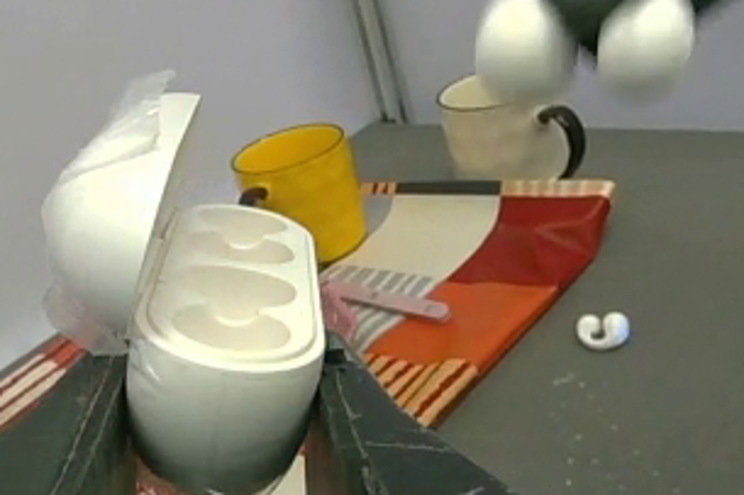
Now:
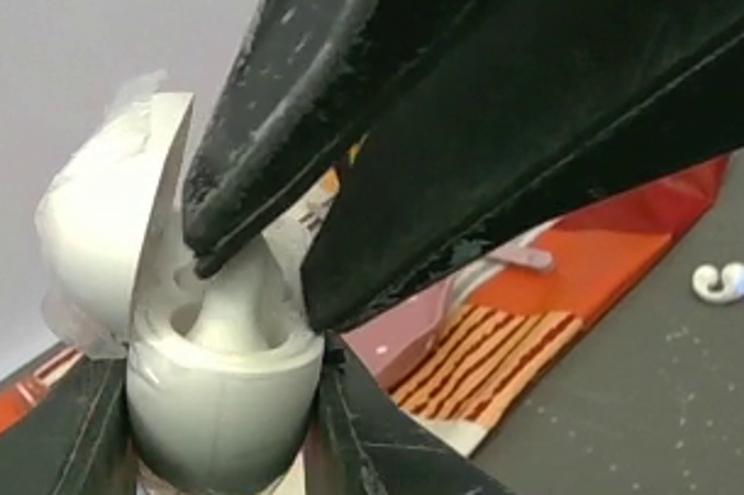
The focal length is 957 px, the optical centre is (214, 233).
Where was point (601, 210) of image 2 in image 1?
[493, 262]
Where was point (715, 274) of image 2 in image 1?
[598, 322]
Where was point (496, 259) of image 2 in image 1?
[395, 310]
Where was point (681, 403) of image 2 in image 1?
[569, 444]
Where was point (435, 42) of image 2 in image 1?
moved
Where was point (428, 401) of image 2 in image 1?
hidden
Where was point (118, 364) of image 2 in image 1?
on the gripper
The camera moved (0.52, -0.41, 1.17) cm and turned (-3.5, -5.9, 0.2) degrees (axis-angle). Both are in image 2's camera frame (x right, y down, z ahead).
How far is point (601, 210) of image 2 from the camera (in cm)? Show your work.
In image 1: (493, 262)
Lens distortion: small
Without the rotation = (493, 262) rotated by (3.5, 5.9, -0.2) degrees = (604, 202)
Shift in y = 202 - 210 = -8 px, too small to triangulate
Depth by eye ~ 59.9 cm
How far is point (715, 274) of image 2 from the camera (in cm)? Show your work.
In image 1: (598, 322)
Lens distortion: small
Without the rotation = (598, 322) rotated by (3.5, 5.9, -0.2) degrees = (716, 265)
Shift in y = 265 - 274 = -9 px, too small to triangulate
Depth by eye ~ 50.4 cm
